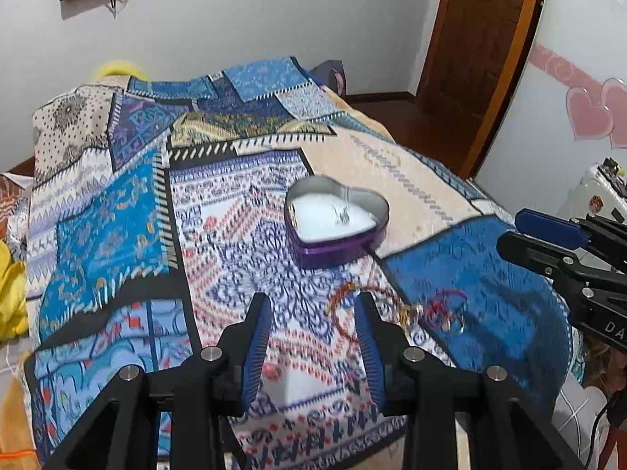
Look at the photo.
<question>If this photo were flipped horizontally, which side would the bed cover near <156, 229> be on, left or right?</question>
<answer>right</answer>
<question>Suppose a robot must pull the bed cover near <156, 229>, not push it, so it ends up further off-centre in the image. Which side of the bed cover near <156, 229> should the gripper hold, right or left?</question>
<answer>left</answer>
